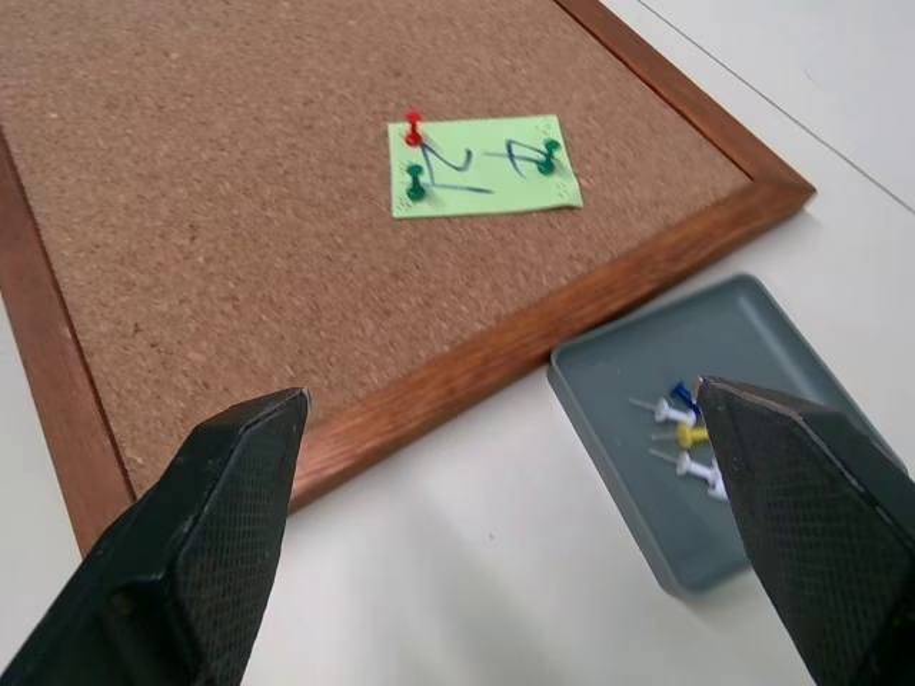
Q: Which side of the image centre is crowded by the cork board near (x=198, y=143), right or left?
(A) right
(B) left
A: (B)
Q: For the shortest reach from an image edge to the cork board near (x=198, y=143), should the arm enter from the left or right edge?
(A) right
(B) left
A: (B)
